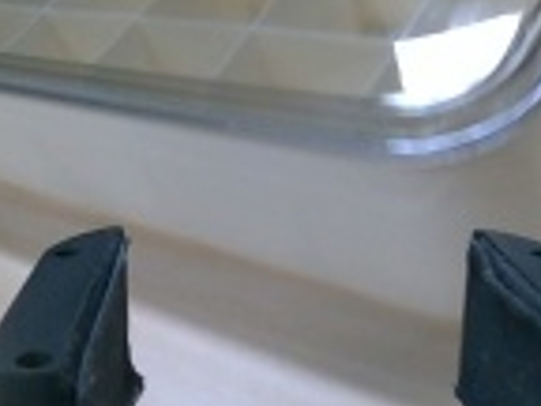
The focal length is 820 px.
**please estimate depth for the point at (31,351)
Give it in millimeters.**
74mm, roughly.

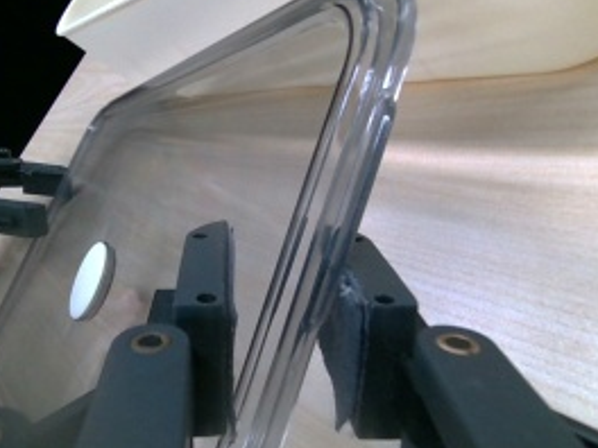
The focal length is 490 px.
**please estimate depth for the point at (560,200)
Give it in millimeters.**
134mm, roughly.

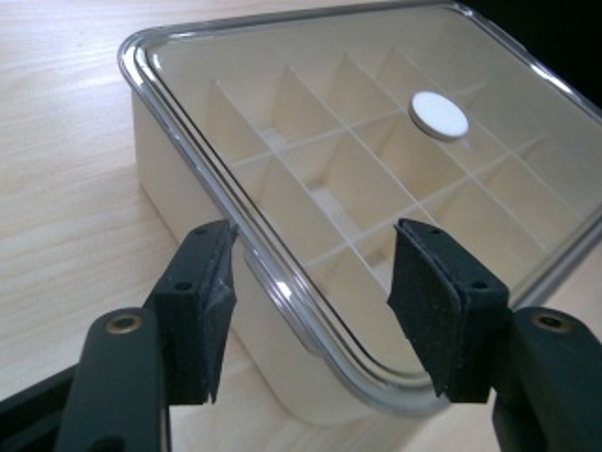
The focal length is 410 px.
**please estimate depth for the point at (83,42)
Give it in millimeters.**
290mm, roughly.

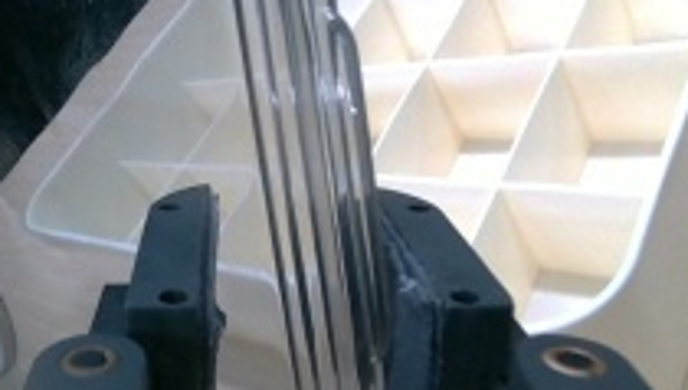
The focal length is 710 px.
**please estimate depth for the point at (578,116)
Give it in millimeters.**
293mm, roughly.

